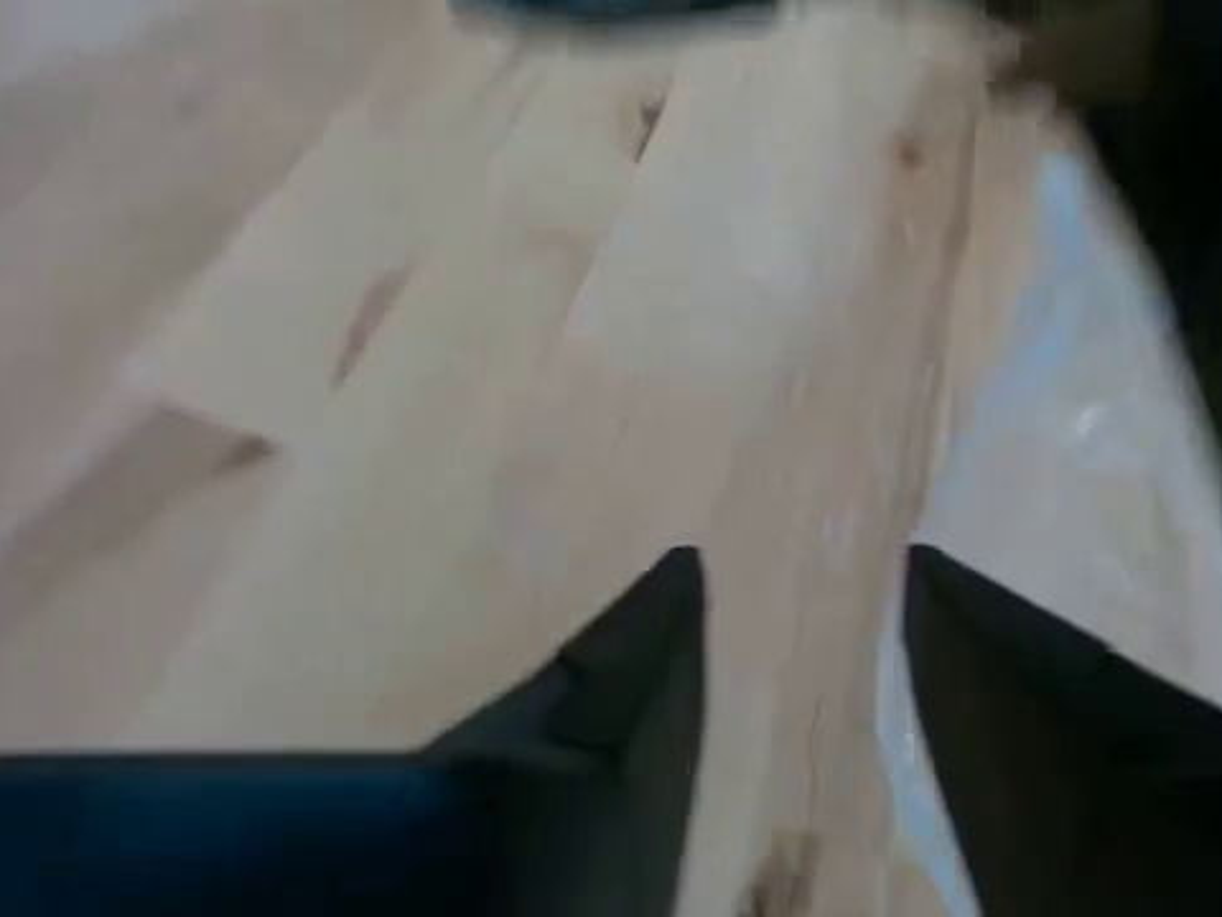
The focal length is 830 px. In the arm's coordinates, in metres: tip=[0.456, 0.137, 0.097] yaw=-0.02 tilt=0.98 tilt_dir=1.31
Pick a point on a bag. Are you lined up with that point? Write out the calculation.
Bag: pixel (1113, 510)
Spot straight below the gripper: (622, 762)
Gap right in the image ≈ 0.170 m
Gap up in the image ≈ 0.099 m
Image right, in the arm's axes = (cos(yaw), sin(yaw)) = (cos(-0.02), sin(-0.02)) = (1.000, -0.020)
Image up, in the arm's axes = (-sin(yaw), cos(yaw)) = (0.020, 1.000)
Move = gap right × image right + gap up × image up = 0.170 × (1.000, -0.020) + 0.099 × (0.020, 1.000) = (0.172, 0.096) m
Target = tip + move = (0.456, 0.137) + (0.172, 0.096) = (0.628, 0.233) m
Length of the move = √(0.172² + 0.096²) = 0.197 m
Lined up (within 0.02 m)? 0.197 ≥ 0.02, so no
